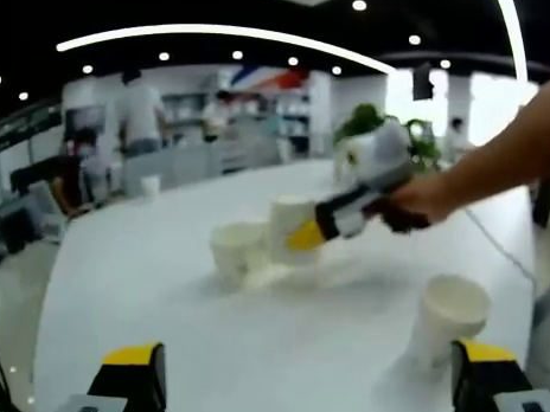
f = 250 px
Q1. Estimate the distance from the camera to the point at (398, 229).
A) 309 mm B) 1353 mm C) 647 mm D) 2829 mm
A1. A)

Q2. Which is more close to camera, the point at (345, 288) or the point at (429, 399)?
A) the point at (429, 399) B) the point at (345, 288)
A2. A)

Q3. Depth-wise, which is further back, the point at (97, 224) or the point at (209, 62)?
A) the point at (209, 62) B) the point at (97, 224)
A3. A)

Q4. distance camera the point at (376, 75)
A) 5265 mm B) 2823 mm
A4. A)

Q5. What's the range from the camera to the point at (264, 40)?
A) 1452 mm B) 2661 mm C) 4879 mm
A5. C)

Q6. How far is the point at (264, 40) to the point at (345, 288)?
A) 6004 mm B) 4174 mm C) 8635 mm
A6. A)

